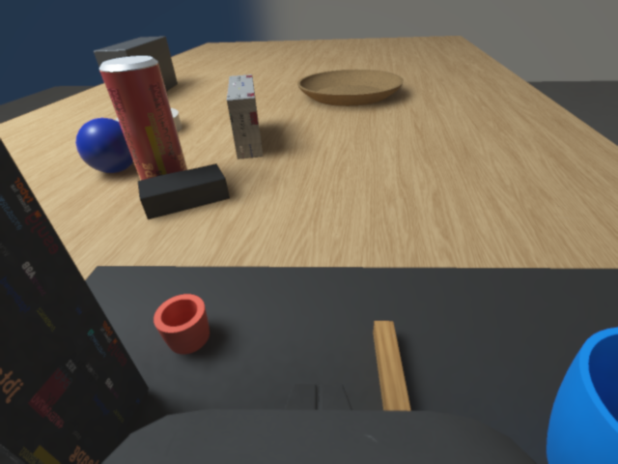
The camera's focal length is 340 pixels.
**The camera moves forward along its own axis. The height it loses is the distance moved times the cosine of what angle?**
54°

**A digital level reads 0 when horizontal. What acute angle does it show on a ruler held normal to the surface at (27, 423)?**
0°

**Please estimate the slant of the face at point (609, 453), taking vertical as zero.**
3°

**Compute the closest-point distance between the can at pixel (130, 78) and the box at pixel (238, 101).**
0.069 m

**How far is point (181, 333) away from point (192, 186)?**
0.186 m

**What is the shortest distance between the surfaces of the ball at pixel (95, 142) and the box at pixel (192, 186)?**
0.074 m

